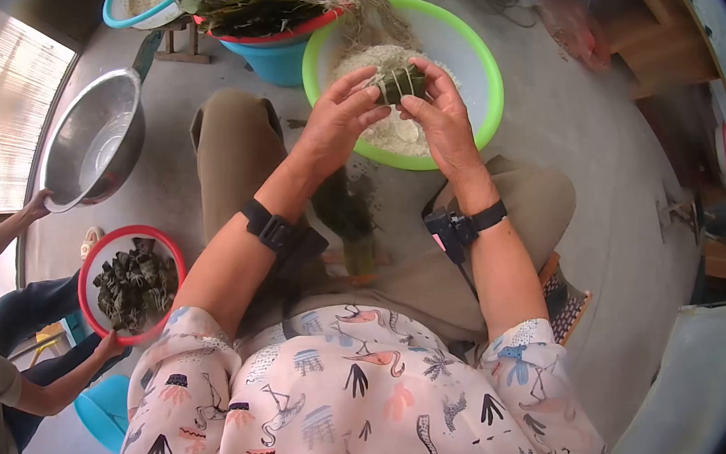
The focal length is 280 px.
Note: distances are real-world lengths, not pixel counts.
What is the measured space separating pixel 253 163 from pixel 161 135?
0.720 meters

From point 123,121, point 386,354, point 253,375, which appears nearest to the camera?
point 253,375

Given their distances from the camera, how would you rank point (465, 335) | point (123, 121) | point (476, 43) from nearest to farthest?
point (465, 335), point (476, 43), point (123, 121)

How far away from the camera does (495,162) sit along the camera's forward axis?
1.908ft

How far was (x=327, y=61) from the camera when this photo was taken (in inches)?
18.59

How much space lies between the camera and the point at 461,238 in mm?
325

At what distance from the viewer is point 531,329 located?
28.1 cm

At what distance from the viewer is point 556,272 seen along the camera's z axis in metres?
0.561

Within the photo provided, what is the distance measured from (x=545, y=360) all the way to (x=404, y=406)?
15.6 cm

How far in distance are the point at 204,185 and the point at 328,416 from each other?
12.10 inches

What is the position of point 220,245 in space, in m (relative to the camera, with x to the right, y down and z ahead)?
(-0.149, 0.021, 0.268)

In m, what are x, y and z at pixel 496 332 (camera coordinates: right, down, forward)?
(0.180, 0.143, 0.330)

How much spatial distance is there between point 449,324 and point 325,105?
34.4 centimetres

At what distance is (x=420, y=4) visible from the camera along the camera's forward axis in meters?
0.423

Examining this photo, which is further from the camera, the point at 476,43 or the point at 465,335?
the point at 476,43

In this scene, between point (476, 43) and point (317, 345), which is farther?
point (476, 43)

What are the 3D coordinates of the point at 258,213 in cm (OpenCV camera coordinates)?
(-11.2, -1.4, 28.5)

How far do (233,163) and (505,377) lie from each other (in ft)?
1.328

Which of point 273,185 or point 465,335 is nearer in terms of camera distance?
point 273,185

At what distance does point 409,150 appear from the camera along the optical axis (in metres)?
0.539

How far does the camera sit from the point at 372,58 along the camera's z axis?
46.1 centimetres

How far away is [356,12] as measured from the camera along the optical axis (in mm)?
427

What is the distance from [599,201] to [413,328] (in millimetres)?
1268
